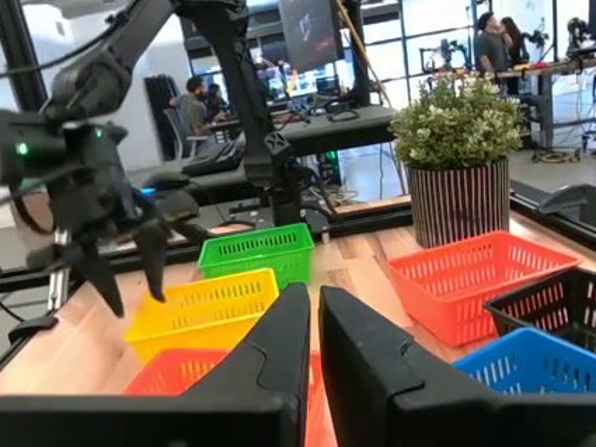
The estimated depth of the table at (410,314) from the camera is 475 millimeters.
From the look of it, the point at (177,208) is 466 millimeters from the camera.
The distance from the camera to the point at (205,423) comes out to 35 millimeters.
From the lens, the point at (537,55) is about 3897 millimeters away.
